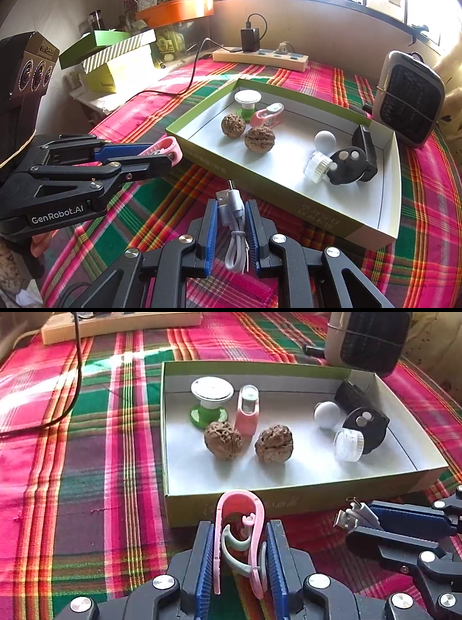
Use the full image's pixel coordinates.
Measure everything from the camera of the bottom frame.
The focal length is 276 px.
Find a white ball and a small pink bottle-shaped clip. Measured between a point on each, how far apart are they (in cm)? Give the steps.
White ball: pixel (327, 415), depth ≈ 24.3 cm
Small pink bottle-shaped clip: pixel (248, 412), depth ≈ 22.6 cm
Difference across the image ≈ 7.4 cm
Depth difference = 24.3 - 22.6 = 1.7 cm
Straight-line distance = √(difference across the image² + depth difference²) = √(7.4² + 1.7²) = 7.6 cm
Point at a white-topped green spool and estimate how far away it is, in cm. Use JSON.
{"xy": [211, 401], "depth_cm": 20.7}
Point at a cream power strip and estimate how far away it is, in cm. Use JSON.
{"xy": [123, 323], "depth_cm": 34.6}
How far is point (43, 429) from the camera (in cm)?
20.4
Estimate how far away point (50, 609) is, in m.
0.115
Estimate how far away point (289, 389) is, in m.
0.283
